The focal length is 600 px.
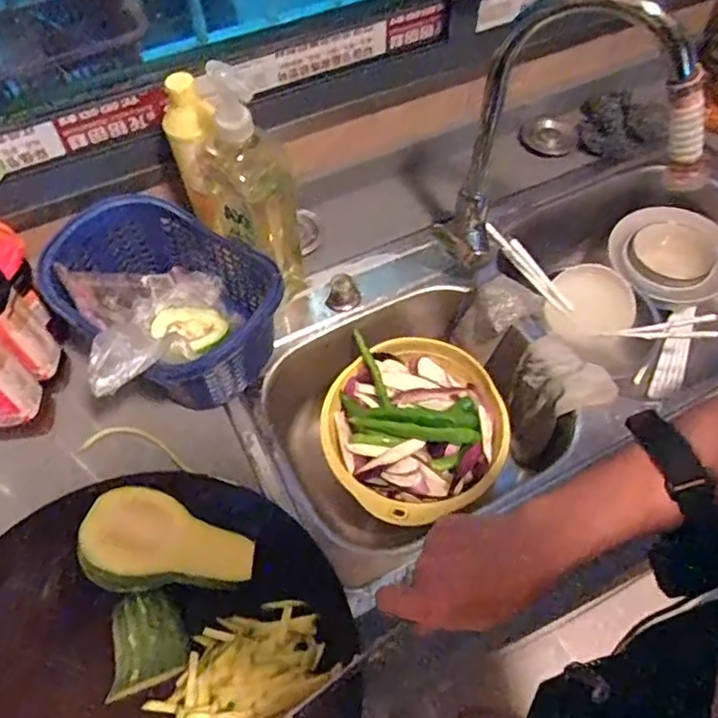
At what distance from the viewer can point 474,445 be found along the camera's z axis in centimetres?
72.7

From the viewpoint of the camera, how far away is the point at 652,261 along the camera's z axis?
0.866 metres

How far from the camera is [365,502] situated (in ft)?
2.208

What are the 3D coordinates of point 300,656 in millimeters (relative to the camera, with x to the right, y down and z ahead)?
(-46, 238, 481)

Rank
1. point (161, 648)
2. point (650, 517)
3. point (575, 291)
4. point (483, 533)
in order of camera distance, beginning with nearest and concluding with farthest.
point (650, 517)
point (483, 533)
point (161, 648)
point (575, 291)

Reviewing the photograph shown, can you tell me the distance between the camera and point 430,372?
0.791 meters

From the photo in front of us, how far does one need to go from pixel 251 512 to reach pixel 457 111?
0.569 meters

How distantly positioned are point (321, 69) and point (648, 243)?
521 mm

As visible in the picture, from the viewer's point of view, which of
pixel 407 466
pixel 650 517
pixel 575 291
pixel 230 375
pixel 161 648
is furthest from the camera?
pixel 575 291

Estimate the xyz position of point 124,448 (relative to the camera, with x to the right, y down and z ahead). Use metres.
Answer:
(-0.292, 0.112, 0.753)

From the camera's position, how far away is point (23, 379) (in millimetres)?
616

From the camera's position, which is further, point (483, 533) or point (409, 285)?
point (409, 285)

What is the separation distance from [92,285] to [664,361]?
29.79 inches

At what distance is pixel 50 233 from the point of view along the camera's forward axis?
0.680 m

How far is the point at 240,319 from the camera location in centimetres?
72.1

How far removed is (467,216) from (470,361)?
0.184m

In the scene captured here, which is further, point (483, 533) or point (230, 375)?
point (230, 375)

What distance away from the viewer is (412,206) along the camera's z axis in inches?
33.23

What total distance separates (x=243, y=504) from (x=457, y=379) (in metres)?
0.329

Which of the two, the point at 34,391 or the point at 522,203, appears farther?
the point at 522,203

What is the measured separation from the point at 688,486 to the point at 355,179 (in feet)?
1.906

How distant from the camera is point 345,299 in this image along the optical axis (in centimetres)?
75.6

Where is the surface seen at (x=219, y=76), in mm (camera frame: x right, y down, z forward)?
(-122, -247, 525)
